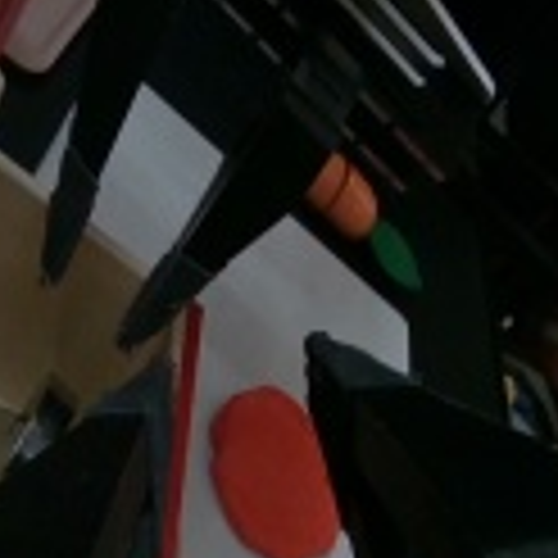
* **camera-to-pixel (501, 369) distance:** 63.7 cm
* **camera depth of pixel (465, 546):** 7.9 cm
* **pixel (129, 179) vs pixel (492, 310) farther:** pixel (492, 310)
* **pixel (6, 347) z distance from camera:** 28.6 cm
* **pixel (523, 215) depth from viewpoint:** 92.4 cm
